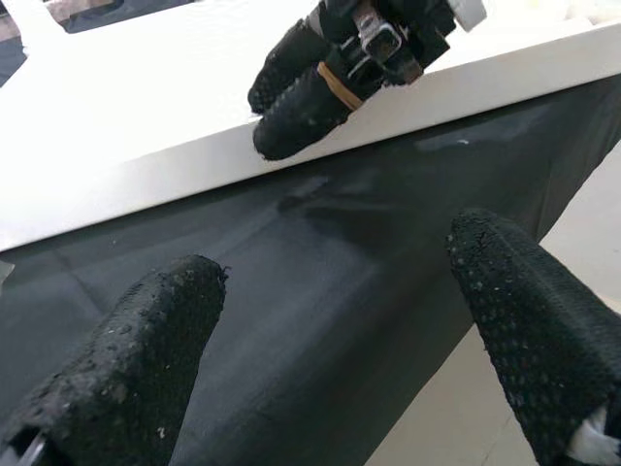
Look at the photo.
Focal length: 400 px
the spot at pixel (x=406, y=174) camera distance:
23.0 cm
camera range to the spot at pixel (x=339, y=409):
16.3 cm
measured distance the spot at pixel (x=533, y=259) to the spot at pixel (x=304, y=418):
11.3 cm
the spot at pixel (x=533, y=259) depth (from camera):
7.4 cm
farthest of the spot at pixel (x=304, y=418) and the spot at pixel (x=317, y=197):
the spot at pixel (x=317, y=197)
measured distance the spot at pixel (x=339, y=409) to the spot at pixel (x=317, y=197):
10.9 cm
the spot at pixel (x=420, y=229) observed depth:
20.0 cm
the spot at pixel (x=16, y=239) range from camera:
22.4 cm
